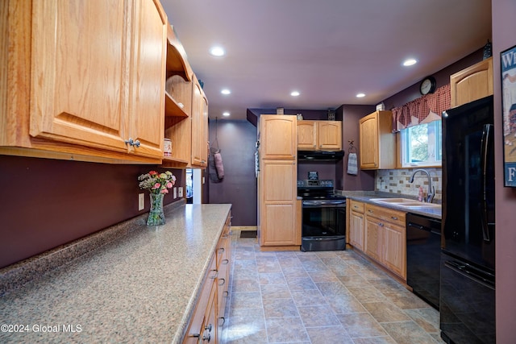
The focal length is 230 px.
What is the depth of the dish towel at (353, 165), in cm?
399.4
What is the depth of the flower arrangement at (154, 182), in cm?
161.8
